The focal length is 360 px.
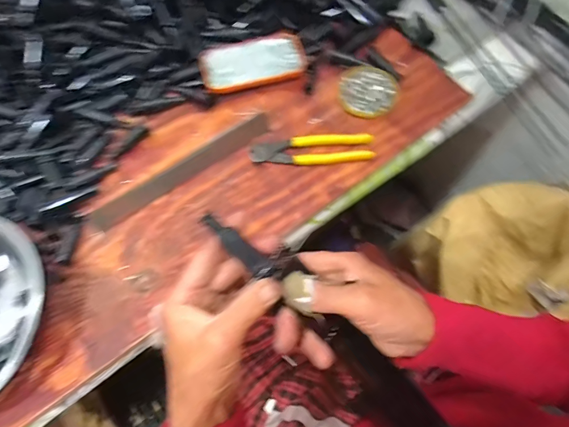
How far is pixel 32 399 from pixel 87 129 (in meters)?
0.34

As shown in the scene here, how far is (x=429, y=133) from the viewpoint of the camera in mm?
524

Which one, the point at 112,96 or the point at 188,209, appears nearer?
the point at 188,209

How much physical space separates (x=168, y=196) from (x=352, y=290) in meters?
0.31

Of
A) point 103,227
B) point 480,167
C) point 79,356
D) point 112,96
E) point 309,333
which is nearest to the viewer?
point 309,333

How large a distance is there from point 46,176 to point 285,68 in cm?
36.4

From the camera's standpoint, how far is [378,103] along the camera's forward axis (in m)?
0.52

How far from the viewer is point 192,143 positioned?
1.704 feet

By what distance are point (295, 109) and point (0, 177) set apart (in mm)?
402

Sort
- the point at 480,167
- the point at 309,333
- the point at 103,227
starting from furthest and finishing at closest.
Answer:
the point at 480,167 → the point at 103,227 → the point at 309,333

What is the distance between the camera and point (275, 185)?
1.574ft

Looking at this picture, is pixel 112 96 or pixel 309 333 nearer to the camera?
pixel 309 333

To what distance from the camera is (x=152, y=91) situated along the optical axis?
544mm

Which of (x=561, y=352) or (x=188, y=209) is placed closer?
(x=561, y=352)

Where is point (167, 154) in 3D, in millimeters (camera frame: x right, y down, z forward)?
(-166, -84, 517)

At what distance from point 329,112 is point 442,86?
0.562 ft

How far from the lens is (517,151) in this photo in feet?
2.72

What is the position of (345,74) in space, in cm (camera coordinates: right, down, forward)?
(9.3, -21.0, 54.2)

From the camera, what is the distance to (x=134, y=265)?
45.6cm

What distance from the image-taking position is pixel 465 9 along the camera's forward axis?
589 mm

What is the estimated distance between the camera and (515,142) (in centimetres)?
81.2

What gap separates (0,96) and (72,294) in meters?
0.31

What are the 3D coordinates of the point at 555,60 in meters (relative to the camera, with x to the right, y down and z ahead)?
(0.439, -0.247, 0.565)
